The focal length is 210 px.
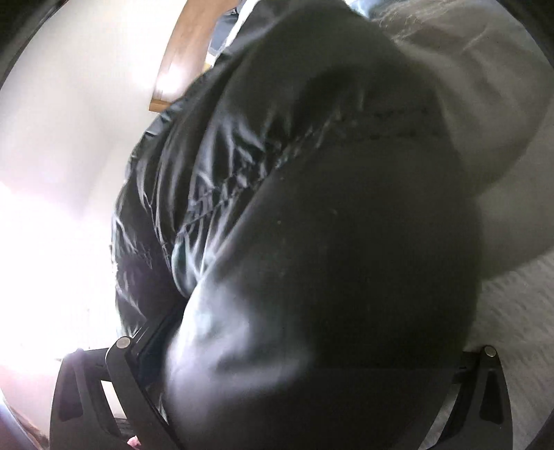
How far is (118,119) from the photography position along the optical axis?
133.7 cm

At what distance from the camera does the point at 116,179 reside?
1.387 meters

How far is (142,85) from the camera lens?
1114mm

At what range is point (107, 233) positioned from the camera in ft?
4.077

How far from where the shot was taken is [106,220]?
1261 mm
